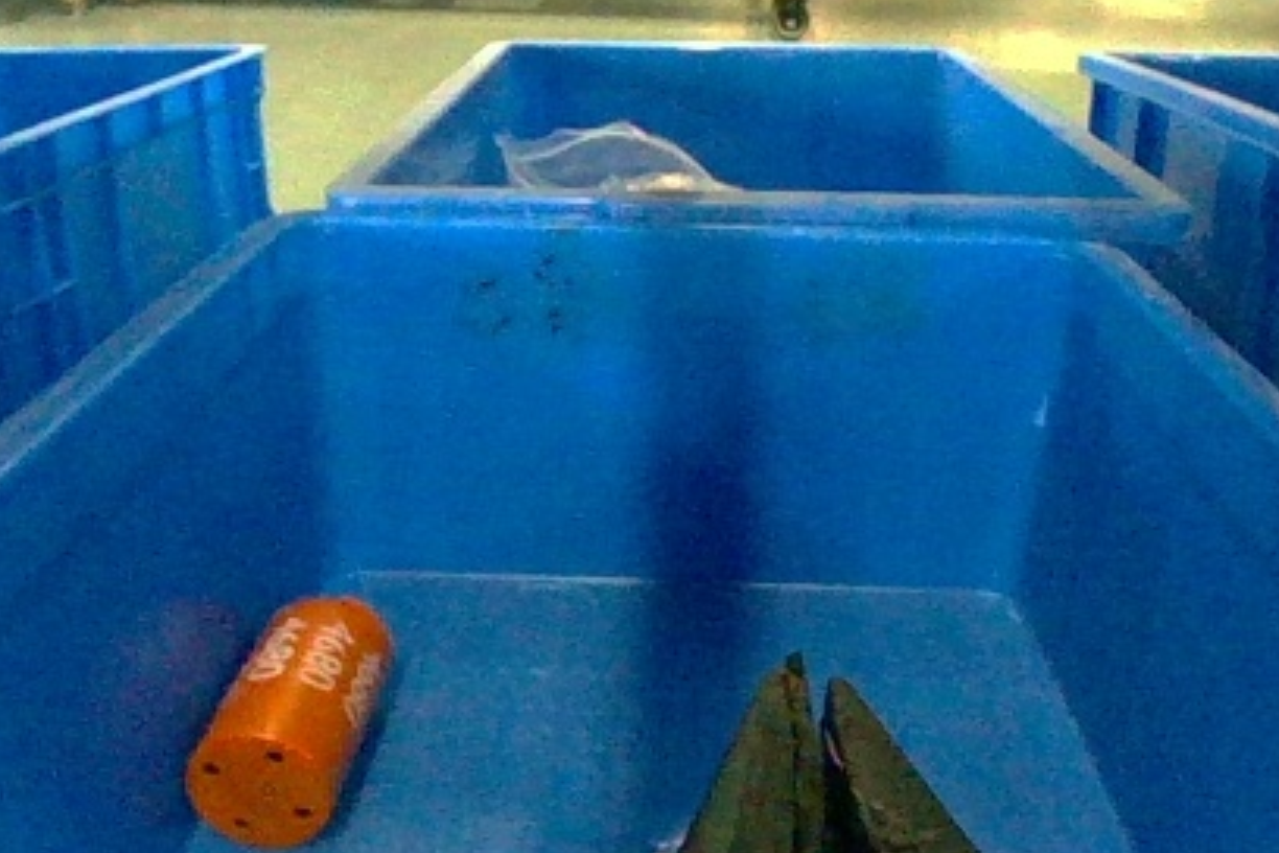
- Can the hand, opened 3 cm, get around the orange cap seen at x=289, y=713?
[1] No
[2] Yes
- 1
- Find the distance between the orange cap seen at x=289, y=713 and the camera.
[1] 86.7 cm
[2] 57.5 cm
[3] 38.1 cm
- 3
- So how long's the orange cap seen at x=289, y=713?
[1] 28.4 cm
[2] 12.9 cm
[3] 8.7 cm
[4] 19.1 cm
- 3
